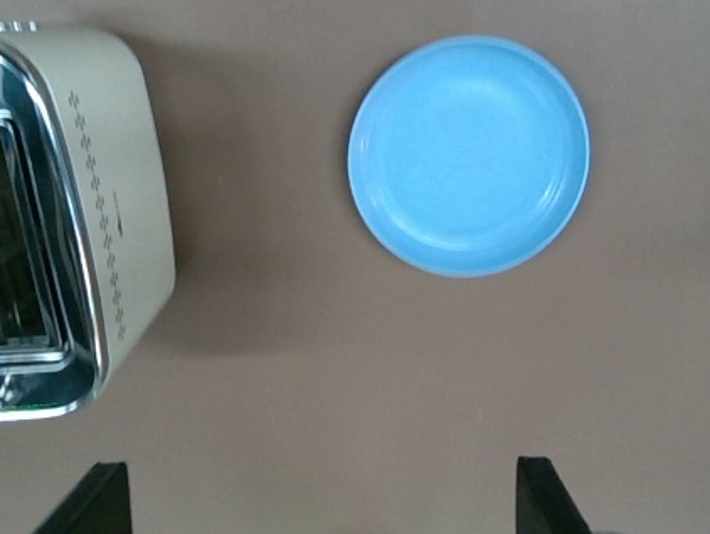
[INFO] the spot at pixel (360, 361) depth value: 626 millimetres.
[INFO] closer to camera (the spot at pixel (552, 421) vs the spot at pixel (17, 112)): The spot at pixel (17, 112).
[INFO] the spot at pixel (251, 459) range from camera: 669 millimetres.
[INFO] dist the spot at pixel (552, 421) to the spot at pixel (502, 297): 146 millimetres.
